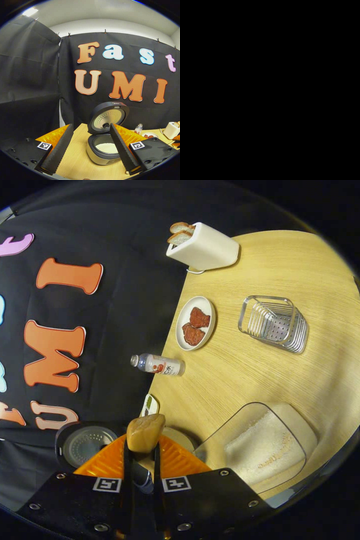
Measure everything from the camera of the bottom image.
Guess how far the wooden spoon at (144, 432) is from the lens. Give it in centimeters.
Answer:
10.4 centimeters
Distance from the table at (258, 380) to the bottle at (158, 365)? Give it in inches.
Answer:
12.5 inches
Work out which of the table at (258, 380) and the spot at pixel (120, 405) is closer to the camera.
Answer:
the table at (258, 380)
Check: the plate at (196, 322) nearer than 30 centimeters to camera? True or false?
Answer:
false
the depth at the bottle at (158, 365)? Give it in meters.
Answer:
0.518 meters
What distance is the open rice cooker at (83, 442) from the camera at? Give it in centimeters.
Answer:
35.1 centimeters
